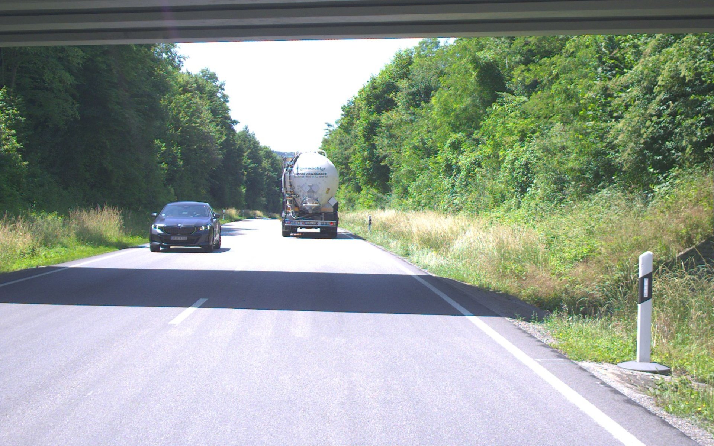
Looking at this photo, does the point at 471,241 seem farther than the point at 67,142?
No

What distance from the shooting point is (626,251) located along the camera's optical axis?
26936 millimetres

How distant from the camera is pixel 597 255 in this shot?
27.7 meters

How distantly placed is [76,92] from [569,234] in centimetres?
3334

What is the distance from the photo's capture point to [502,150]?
57.4 meters

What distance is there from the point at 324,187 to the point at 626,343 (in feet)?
136

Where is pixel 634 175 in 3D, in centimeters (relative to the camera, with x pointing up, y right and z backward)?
(111, 730, -3330)

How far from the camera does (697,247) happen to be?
85.2 feet

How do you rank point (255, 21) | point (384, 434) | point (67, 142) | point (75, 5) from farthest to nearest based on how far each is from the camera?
point (67, 142) → point (255, 21) → point (75, 5) → point (384, 434)

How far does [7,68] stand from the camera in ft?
187

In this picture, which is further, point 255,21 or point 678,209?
point 678,209

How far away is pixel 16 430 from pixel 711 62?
79.4 feet

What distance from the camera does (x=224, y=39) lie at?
86.3ft

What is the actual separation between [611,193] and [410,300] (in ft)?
56.0

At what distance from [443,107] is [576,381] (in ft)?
219

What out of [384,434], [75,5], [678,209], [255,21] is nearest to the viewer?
[384,434]

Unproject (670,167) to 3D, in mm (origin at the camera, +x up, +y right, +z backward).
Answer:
(1272, 7878, -31816)

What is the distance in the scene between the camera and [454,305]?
742 inches

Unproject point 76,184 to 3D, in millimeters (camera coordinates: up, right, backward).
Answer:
(1668, -13547, -61943)

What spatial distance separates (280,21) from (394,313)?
8.39 meters

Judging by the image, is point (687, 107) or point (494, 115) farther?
point (494, 115)

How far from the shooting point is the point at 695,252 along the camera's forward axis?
1004 inches

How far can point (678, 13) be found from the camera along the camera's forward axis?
22.3 metres
